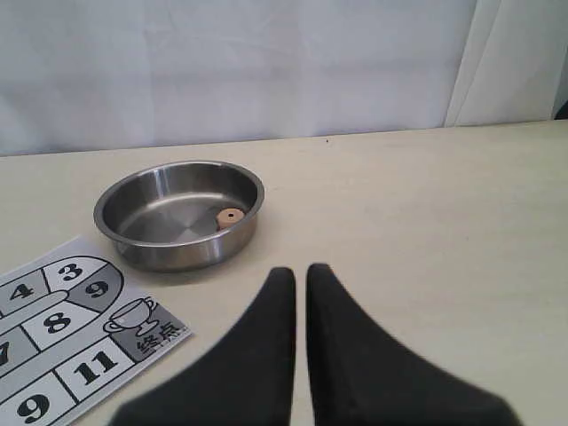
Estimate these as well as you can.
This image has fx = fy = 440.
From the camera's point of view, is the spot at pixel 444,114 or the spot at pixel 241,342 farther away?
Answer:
The spot at pixel 444,114.
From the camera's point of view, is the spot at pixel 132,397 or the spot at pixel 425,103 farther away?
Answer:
The spot at pixel 425,103.
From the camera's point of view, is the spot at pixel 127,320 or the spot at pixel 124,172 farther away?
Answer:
The spot at pixel 124,172.
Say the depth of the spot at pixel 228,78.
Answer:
26.4 in.
